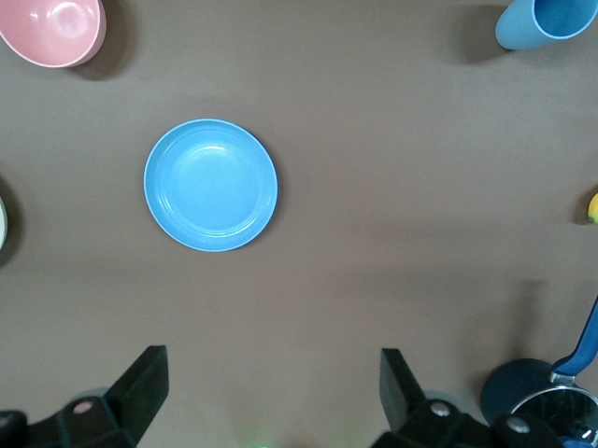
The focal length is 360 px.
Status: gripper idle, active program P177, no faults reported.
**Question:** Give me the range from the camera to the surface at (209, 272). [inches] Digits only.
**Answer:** 23.1

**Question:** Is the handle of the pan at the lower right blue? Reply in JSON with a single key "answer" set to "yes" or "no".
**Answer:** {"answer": "yes"}

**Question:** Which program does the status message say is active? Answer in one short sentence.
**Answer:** The active program is P177.

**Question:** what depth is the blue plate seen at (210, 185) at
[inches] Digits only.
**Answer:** 21.7

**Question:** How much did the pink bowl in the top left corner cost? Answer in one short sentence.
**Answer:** The photo can't tell me what the bowl cost.

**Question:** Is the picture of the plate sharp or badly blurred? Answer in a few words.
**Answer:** Fairly sharp

